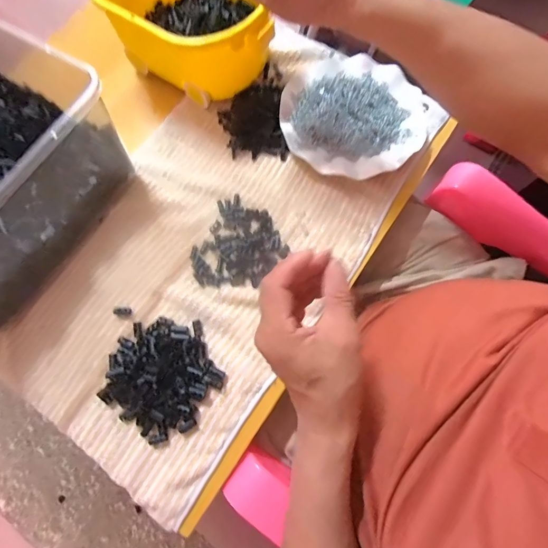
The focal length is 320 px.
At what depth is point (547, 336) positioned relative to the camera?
237 millimetres

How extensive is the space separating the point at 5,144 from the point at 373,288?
1.609 ft

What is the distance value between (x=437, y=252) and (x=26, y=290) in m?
0.509

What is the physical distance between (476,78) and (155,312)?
40.0cm

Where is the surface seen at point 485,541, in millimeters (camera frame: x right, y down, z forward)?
(122, 155, 187)

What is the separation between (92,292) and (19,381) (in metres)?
0.125

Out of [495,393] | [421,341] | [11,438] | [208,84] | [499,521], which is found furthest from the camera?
[11,438]

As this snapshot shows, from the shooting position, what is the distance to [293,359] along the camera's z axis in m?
0.225

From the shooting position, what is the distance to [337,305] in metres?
0.234

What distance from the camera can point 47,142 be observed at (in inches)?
10.88

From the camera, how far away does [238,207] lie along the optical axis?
40.5 centimetres

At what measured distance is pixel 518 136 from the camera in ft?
0.996

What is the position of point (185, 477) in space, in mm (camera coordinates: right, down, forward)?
(-90, 206, 326)

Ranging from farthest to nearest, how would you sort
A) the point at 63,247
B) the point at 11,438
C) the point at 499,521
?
the point at 11,438
the point at 63,247
the point at 499,521

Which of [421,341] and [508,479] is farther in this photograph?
[421,341]

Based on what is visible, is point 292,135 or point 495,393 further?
point 292,135

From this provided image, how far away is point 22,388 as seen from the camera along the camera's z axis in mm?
360

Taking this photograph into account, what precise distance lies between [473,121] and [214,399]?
1.279ft

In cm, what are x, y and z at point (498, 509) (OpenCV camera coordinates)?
(13.4, 14.1, 19.3)

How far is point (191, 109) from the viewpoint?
0.456 metres

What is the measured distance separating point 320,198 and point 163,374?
27.6 centimetres

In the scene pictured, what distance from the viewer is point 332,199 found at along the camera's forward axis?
16.02 inches

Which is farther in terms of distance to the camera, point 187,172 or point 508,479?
point 187,172
